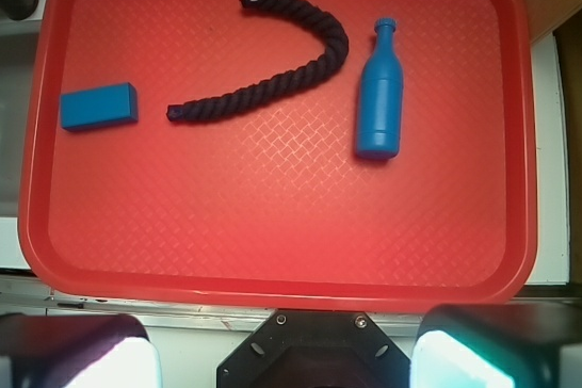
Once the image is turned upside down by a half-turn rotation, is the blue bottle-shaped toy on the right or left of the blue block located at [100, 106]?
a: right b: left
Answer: b
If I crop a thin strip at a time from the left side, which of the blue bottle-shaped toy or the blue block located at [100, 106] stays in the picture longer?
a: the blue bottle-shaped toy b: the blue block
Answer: a
